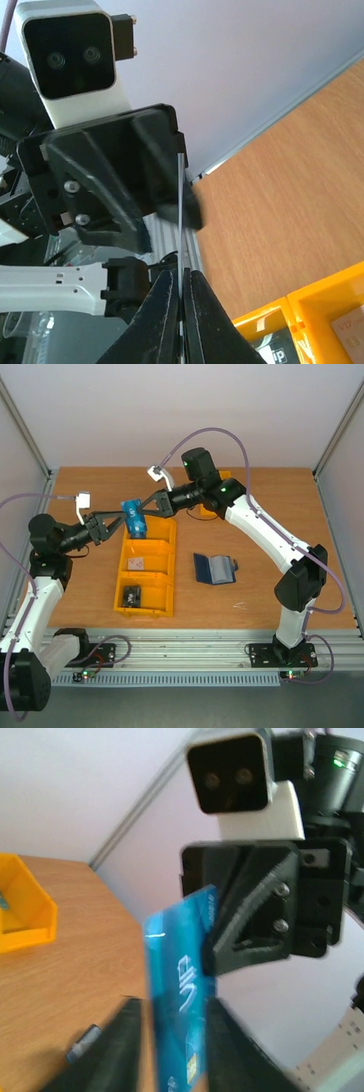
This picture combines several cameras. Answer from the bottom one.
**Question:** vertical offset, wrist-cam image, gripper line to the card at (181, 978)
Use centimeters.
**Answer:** up by 0.5

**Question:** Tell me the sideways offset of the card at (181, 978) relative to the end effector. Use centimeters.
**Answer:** right by 0.3

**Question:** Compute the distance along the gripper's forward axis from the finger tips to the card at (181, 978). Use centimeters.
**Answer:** 1.1

